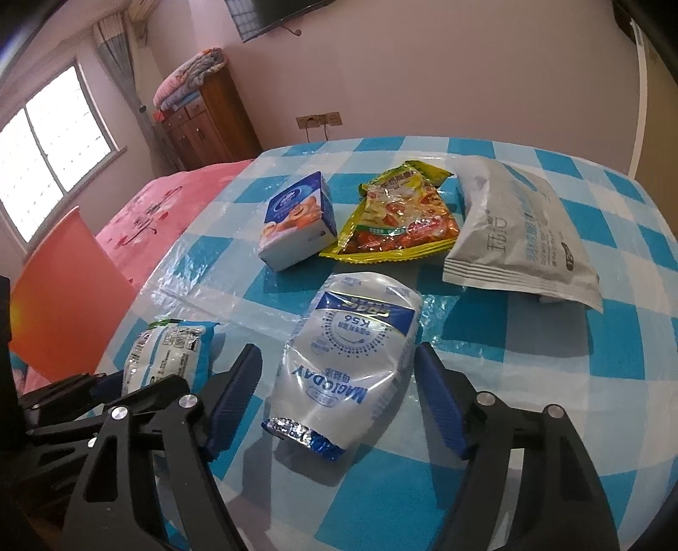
Which of the grey pouch at (x=521, y=237) and the yellow snack bag at (x=398, y=216) is the camera farther from?
Answer:
The yellow snack bag
Kindly provide the distance between the pink bed at (x=161, y=208) and the grey pouch at (x=521, y=237).
Answer:
~975mm
How far away does the pink bed at (x=161, y=208) sit from the point where this was shot?
Answer:
~729mm
Farther one, the blue box at (x=297, y=225) or the silver-and-blue wrapper at (x=352, y=365)?
Answer:
The blue box
is the blue-checked tablecloth at (x=551, y=339) further away than 60mm from cam
Yes or no?
Answer:
Yes
In terms of depth, which comes first from the camera: pixel (x=384, y=324) or pixel (x=528, y=173)?
Answer:
Pixel (x=384, y=324)
Pixel (x=475, y=257) — depth?
Answer:
~114mm
